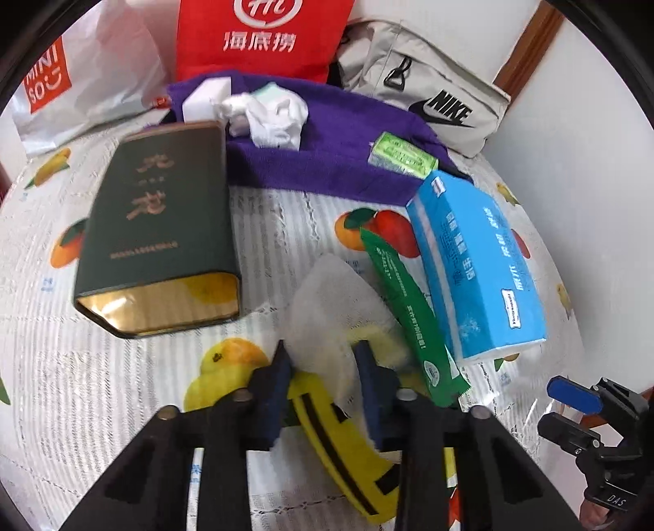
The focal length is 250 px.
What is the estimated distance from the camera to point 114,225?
0.261 feet

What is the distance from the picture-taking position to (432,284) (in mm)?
190

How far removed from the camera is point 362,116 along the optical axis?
307 mm

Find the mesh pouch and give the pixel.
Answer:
[331,302]

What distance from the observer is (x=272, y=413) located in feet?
0.236

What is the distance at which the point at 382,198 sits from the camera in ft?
0.719

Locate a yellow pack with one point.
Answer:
[348, 445]

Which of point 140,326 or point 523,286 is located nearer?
point 140,326

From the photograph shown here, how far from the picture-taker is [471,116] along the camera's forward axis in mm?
313

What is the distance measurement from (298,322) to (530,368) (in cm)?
25.5

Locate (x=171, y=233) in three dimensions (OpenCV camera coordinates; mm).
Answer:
(-61, -20, 86)

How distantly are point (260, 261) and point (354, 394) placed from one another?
0.103 m

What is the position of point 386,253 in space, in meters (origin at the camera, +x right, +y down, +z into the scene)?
(0.042, -0.020, 0.162)

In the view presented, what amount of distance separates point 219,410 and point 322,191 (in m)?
0.184

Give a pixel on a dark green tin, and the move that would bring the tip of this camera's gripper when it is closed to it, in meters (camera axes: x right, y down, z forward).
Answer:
(160, 229), offset (-0.066, -0.057, -0.045)

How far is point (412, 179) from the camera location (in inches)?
8.04

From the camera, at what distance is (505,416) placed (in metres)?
0.156

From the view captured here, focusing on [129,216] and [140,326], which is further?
[140,326]

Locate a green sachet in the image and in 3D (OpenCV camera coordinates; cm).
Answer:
(409,311), at (5.0, 1.6, 14.0)

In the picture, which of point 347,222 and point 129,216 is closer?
point 129,216

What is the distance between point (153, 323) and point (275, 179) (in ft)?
0.460
